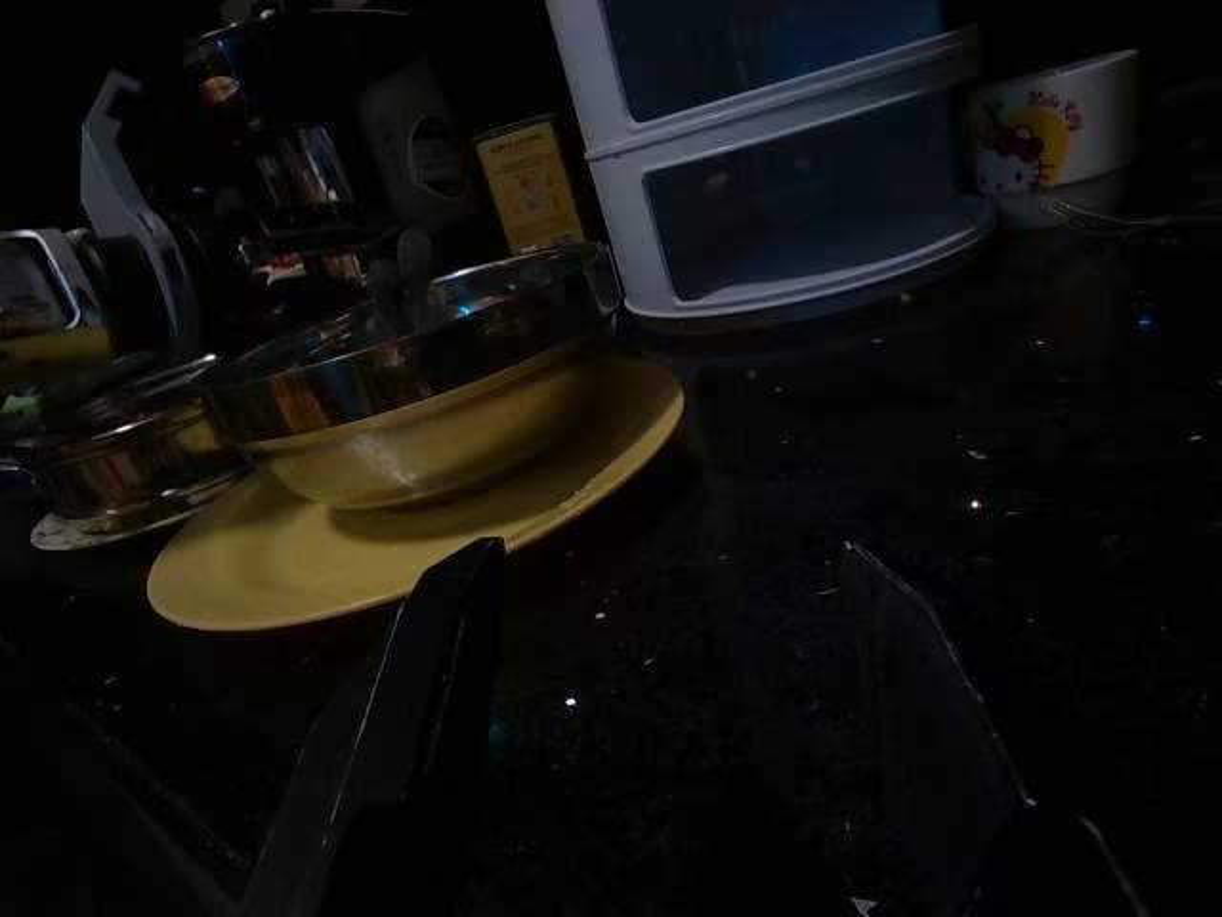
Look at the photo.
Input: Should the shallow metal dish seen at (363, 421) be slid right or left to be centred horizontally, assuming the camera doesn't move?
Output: right
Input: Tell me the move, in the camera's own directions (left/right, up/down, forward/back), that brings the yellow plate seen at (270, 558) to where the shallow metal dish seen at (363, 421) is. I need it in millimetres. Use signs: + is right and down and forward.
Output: [50, -50, -48]
